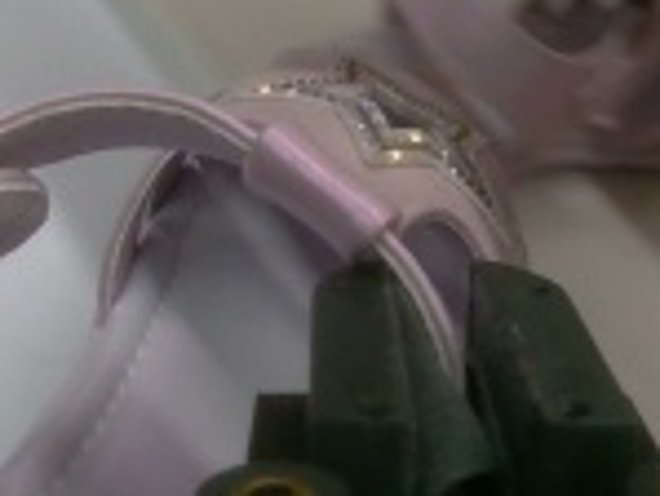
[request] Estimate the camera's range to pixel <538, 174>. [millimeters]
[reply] 281 millimeters.
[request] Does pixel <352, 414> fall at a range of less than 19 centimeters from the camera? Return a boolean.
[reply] True
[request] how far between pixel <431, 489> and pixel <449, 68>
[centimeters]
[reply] 15.9 centimeters.
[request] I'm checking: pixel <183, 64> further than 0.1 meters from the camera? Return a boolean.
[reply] True
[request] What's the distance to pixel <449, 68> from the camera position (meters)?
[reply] 0.226 meters.
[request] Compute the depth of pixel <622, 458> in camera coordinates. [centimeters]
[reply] 7.5 centimeters.
